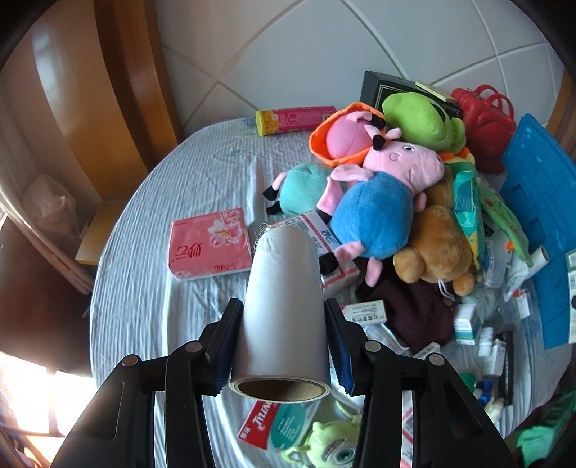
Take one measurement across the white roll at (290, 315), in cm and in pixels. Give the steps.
Physical span ≈ 3.9 cm
Opposite edges: (244, 308), (325, 321)
Apparent span = √((325 − 244)² + (321 − 308)²) = 82 px
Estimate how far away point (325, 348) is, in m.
0.094
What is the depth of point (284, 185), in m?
0.342
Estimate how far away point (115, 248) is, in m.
0.333
